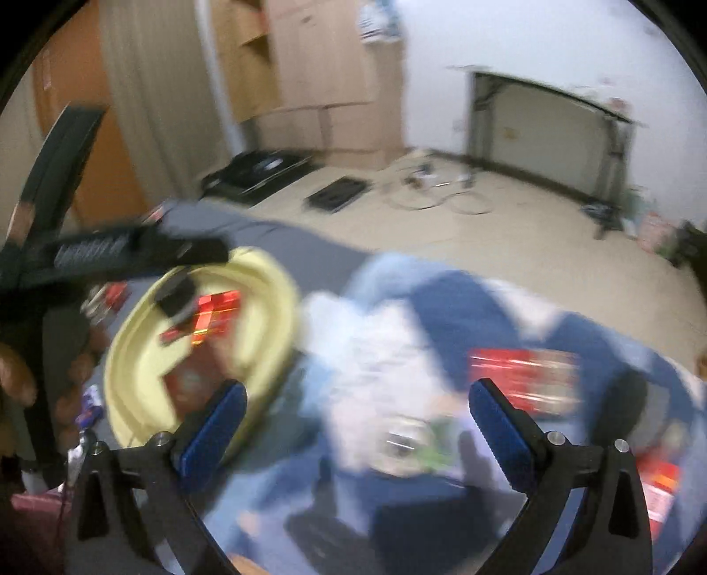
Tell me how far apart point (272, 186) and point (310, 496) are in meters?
1.811

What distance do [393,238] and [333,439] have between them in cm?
117.1

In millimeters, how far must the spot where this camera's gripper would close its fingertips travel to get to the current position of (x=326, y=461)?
145

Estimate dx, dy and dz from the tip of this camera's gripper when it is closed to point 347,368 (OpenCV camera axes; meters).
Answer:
(-0.003, 0.030, 0.148)

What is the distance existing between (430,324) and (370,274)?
0.356 ft

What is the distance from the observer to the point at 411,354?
0.270m

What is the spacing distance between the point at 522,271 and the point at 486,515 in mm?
1162

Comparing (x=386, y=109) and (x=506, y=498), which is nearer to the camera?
(x=506, y=498)

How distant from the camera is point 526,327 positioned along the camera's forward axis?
253 mm

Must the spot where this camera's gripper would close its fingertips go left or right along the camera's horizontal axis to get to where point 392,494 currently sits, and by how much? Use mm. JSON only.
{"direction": "right", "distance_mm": 35}

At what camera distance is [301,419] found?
0.823 ft

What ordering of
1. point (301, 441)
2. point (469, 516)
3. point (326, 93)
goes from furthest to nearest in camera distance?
point (326, 93)
point (301, 441)
point (469, 516)

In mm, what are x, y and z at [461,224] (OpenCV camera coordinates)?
(560, -383, 1321)

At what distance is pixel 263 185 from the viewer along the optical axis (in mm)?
1652

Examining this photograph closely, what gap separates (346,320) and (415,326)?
78mm

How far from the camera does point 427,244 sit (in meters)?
1.259

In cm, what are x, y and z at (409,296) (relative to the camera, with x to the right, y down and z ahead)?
(6.8, -0.6, 32.2)

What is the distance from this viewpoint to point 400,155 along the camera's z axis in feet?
6.050

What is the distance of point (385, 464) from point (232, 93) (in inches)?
90.33

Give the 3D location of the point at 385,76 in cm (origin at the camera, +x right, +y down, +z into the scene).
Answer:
(22.1, -138.7, 135.9)

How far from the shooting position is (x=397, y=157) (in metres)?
1.836

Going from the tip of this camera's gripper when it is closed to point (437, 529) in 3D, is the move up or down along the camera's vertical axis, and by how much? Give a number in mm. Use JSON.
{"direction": "down", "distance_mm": 145}

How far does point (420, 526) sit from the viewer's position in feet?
0.567

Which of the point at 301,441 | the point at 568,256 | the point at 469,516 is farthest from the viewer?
the point at 568,256

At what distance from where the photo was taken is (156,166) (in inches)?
62.32

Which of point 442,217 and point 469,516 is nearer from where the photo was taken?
point 469,516
